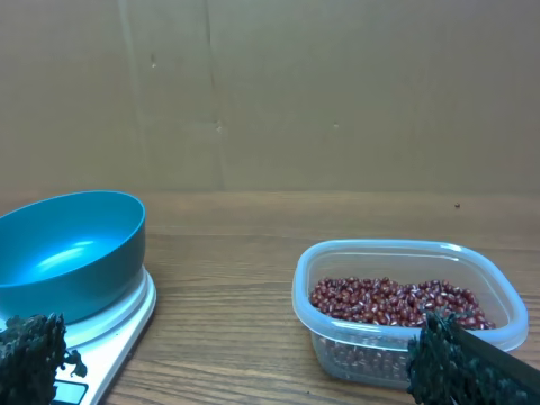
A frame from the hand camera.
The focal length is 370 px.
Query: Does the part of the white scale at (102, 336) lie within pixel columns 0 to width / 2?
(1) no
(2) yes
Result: 2
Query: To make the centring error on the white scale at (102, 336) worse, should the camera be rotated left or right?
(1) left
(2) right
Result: 2
